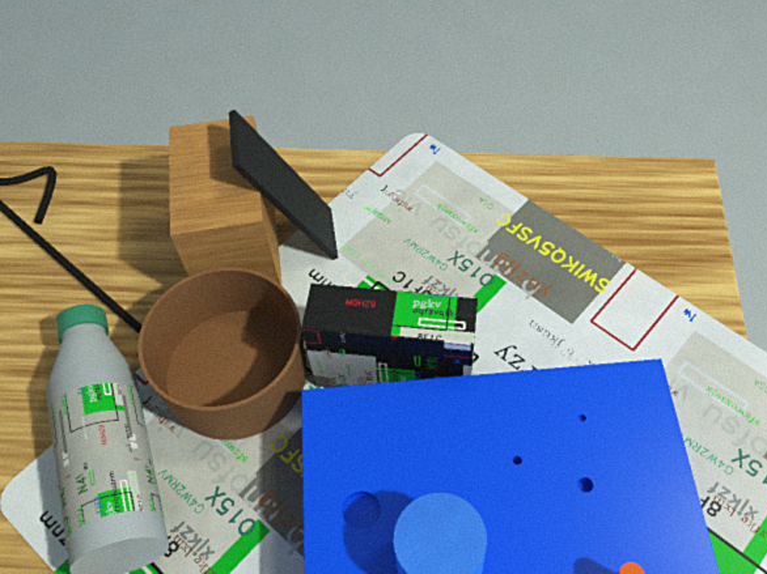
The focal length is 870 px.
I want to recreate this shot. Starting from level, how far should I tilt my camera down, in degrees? 58°
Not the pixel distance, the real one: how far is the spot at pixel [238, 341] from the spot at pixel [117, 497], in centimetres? 13.1 cm
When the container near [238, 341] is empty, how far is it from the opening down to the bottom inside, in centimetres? 4.6 cm
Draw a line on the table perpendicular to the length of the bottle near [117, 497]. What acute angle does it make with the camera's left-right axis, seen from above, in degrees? 14°
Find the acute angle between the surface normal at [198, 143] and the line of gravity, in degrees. 0°
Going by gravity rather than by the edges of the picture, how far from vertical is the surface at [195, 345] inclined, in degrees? 90°
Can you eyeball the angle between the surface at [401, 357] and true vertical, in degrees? 0°
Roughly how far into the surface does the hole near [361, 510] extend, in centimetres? 0.5 cm
